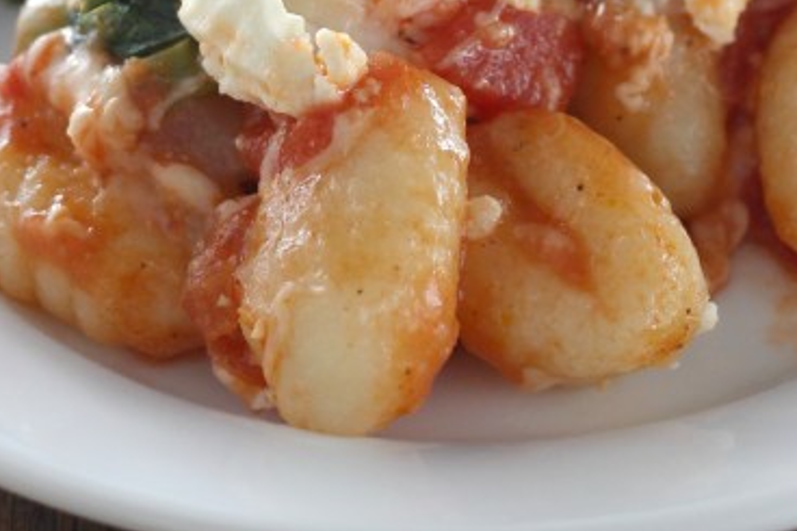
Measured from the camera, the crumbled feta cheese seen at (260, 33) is 34 centimetres away.
